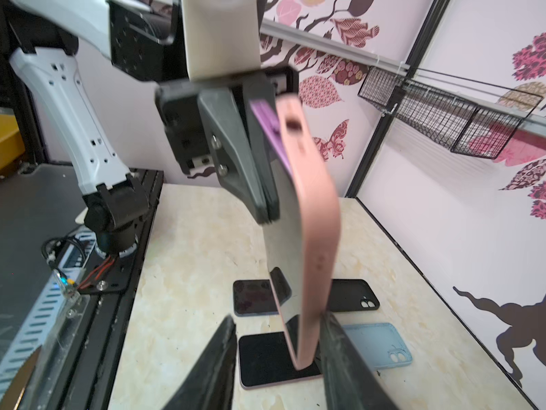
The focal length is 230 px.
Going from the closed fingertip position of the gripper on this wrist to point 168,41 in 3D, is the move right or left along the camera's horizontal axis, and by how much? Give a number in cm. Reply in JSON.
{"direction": "left", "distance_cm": 9.7}

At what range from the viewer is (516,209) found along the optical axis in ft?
1.645

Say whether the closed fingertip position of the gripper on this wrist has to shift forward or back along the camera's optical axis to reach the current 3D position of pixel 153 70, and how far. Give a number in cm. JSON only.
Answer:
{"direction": "forward", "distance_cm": 12.3}

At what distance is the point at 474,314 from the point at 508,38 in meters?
0.615

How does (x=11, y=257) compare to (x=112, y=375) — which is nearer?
(x=112, y=375)

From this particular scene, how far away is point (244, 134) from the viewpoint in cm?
12.4

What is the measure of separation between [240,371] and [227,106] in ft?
1.213

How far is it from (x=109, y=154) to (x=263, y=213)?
1.252 feet

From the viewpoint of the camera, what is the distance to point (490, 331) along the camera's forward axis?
0.534 meters

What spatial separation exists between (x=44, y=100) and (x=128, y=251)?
264 mm

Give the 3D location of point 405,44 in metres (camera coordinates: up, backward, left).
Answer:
(0.476, -0.696, -0.420)

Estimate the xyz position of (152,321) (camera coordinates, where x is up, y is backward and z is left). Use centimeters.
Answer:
(-17.8, -38.9, 19.8)

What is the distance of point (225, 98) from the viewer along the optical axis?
0.441 feet

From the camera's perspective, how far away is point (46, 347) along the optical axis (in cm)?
32.6

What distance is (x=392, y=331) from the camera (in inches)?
18.91

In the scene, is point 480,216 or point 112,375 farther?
point 480,216

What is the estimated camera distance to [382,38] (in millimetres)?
672

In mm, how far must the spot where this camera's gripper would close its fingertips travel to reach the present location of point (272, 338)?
356

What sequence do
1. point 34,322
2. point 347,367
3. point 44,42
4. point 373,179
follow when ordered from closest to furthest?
point 347,367 → point 44,42 → point 34,322 → point 373,179

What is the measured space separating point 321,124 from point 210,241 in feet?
1.706

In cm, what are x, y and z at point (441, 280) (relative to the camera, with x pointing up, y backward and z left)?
(-19.6, -63.9, -47.0)

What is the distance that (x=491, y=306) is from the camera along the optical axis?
0.537 meters

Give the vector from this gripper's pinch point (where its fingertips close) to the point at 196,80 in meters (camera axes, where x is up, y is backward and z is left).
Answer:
(0.122, -0.051, 0.051)

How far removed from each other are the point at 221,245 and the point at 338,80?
0.591 m

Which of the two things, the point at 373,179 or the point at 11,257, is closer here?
the point at 11,257

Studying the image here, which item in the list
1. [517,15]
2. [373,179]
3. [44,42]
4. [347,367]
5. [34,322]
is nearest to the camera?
[347,367]

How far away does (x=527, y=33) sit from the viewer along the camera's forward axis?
0.475 m
